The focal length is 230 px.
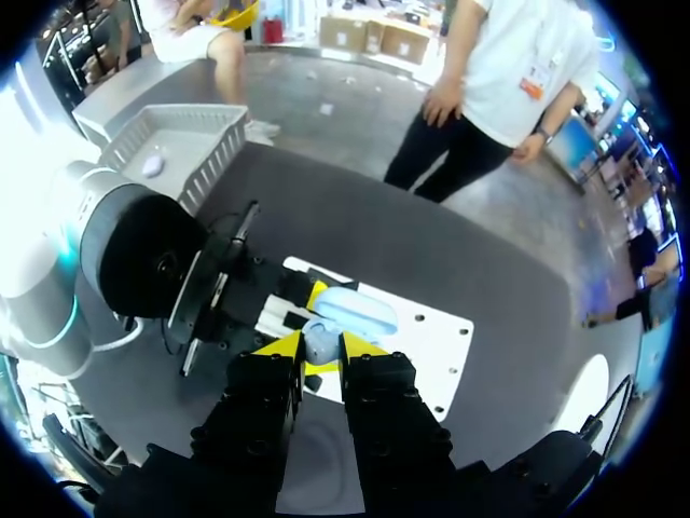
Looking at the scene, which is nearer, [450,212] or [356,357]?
[356,357]

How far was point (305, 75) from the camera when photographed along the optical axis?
1.772 meters

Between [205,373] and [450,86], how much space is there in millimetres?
756

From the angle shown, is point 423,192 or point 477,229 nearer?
point 477,229

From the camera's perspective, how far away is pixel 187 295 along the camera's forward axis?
0.119 m

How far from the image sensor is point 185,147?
0.374 m

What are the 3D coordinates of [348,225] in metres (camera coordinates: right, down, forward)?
(0.025, -0.040, 0.336)

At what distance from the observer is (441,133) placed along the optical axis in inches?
22.04

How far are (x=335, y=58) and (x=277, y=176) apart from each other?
8.891 feet

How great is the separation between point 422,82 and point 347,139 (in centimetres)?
155.2

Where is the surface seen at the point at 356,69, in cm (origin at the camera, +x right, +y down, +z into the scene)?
(26.7, -198.2, 189.0)

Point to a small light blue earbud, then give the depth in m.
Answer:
(319, 344), 0.119 m

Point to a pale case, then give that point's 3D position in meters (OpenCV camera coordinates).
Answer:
(155, 163), at (-0.357, -0.180, 0.336)

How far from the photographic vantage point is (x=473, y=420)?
0.237 m

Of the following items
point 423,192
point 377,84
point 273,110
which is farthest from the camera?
point 377,84

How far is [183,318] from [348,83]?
2.327 meters

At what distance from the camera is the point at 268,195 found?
34.4cm

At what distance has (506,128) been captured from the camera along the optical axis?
0.414 m

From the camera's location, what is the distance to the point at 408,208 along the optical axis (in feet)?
1.172
